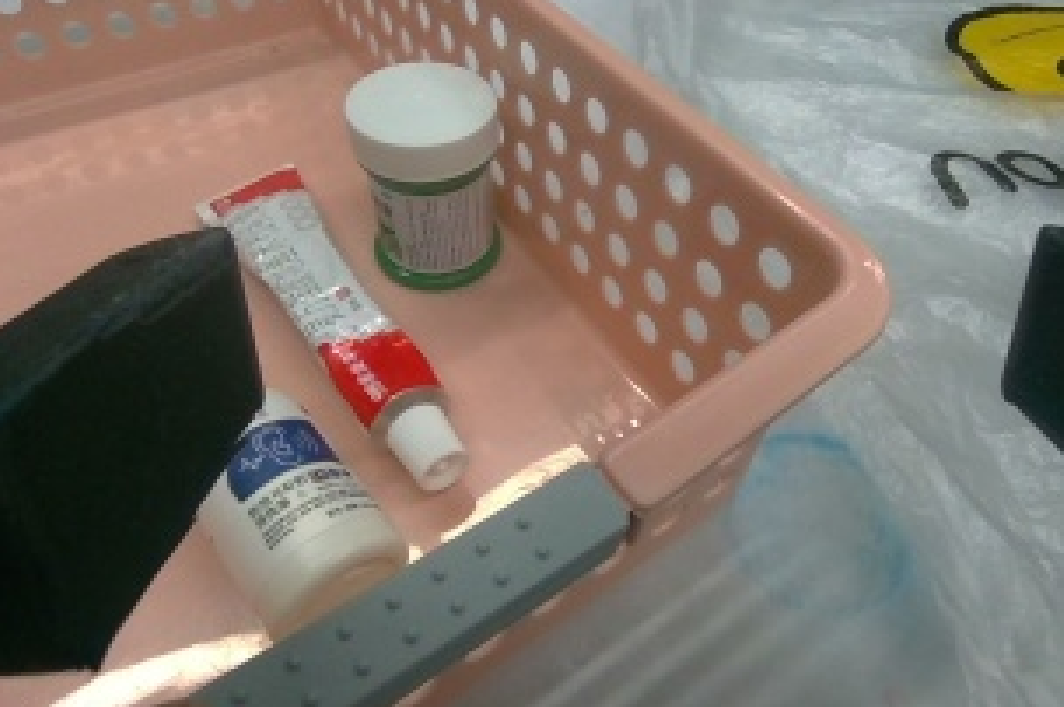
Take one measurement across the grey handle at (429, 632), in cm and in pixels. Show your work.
Actual size: about 1.2 cm
Edge pixels: (397, 579), (449, 666)
Apparent size = sqrt((449 - 397)^2 + (666 - 579)^2) = 101 px
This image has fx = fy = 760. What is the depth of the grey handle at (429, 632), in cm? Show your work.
Depth = focal length * actual size / apparent size = 760 * 1.2 / 101 = 9.0 cm
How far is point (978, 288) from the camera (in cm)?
24.5
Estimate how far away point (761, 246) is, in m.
0.152
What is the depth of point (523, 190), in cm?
22.6
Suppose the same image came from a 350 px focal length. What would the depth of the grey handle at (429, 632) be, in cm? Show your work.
Depth = focal length * actual size / apparent size = 350 * 1.2 / 101 = 4.2 cm
